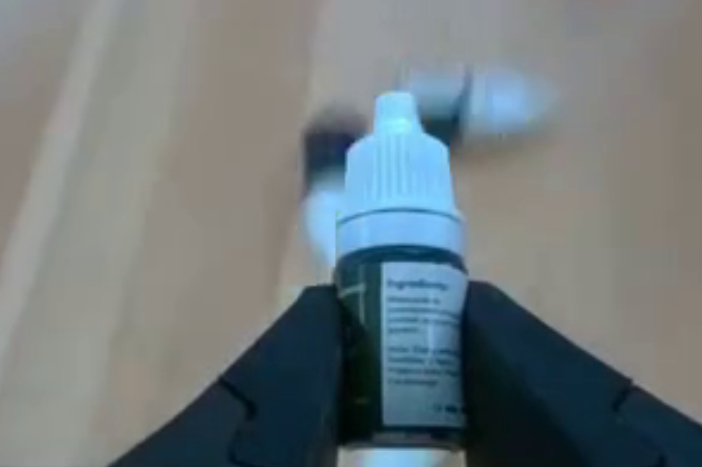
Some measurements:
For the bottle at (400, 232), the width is 1.7cm.
